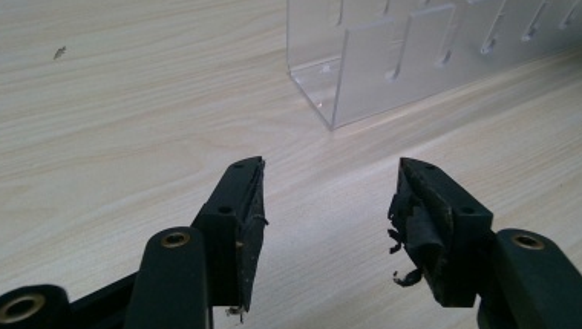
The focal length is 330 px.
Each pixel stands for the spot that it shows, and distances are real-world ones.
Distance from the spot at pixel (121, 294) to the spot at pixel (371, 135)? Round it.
17 centimetres
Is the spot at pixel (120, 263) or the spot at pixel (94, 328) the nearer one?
the spot at pixel (94, 328)
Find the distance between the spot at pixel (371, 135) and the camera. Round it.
21 centimetres
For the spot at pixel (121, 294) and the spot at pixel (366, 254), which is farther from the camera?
the spot at pixel (366, 254)
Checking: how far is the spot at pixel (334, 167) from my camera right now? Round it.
19 centimetres
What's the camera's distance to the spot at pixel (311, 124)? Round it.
21 centimetres
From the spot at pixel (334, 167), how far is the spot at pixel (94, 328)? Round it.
15 centimetres
